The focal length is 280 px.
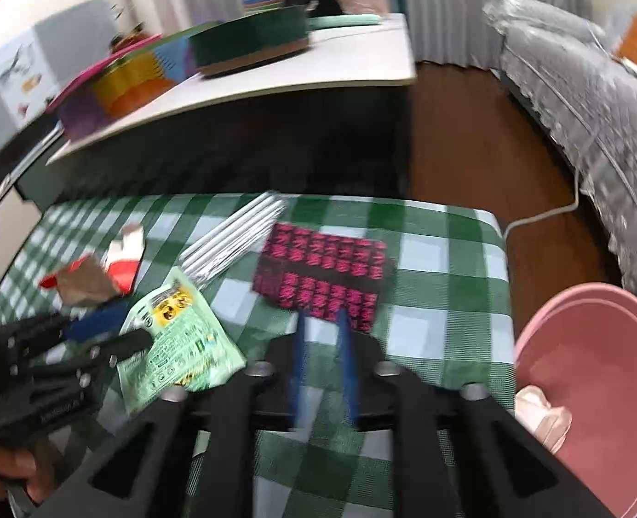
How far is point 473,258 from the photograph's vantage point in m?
0.169

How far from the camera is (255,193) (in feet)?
0.819

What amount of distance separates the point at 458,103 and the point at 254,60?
1.179m

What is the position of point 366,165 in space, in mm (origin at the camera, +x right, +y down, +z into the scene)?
(36, -70, 201)

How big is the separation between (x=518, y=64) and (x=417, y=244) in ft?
4.160

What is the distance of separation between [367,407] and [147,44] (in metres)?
0.406

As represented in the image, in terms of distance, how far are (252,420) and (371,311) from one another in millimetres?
102

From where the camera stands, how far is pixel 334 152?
0.199 m

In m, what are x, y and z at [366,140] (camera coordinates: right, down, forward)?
(0.034, -0.083, 0.184)

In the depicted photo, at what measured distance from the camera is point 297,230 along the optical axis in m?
0.176

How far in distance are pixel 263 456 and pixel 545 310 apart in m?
0.216

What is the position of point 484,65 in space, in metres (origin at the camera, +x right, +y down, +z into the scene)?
(1.131, -1.302, 1.337)

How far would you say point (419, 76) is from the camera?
1325mm

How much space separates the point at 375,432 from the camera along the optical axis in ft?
0.390

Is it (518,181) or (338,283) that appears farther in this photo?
(518,181)

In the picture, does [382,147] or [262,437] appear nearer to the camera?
[262,437]

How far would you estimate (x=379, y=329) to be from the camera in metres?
0.154

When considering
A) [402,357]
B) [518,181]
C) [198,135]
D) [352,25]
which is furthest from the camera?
[518,181]

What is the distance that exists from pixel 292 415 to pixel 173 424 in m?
0.031

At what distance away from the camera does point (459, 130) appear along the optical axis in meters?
0.875

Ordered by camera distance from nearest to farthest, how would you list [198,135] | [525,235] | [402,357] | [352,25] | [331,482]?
[331,482] < [402,357] < [198,135] < [352,25] < [525,235]

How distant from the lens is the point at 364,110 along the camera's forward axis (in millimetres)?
166

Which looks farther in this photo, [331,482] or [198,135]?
[198,135]
